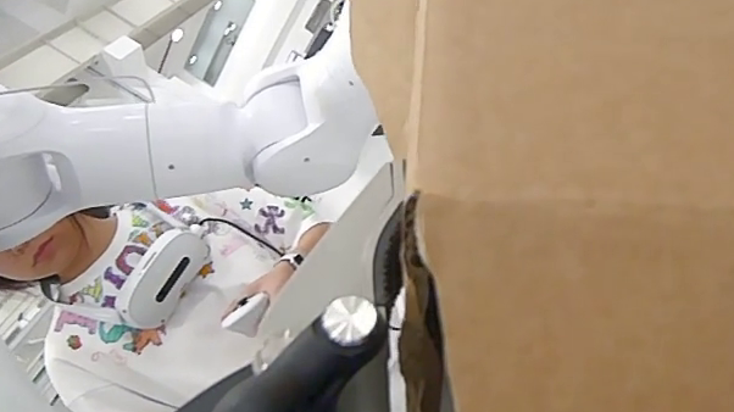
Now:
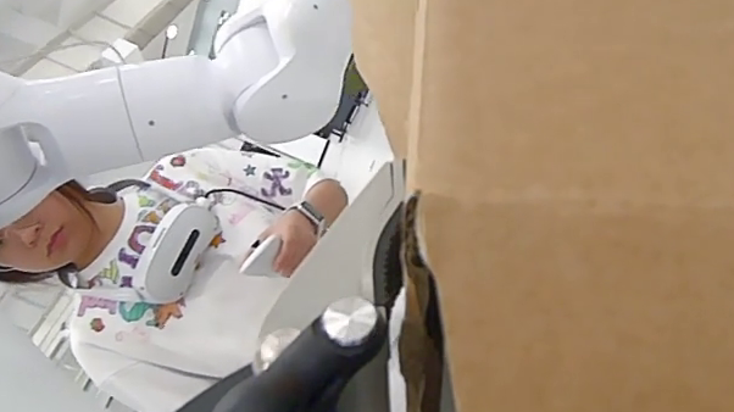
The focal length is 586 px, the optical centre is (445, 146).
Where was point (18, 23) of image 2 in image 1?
[26, 6]
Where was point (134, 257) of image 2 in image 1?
[120, 278]
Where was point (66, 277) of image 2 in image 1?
[48, 288]
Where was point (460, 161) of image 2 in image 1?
moved
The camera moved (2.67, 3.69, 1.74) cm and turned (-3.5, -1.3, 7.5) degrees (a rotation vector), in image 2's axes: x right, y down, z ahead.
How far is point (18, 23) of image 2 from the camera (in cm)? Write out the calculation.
Match in image 1: (26, 6)
Lens distortion: too large to triangulate
Depth: about 480.8 cm
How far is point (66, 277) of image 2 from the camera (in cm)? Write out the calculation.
Match in image 1: (48, 288)
Lens distortion: too large to triangulate
Depth: about 81.8 cm
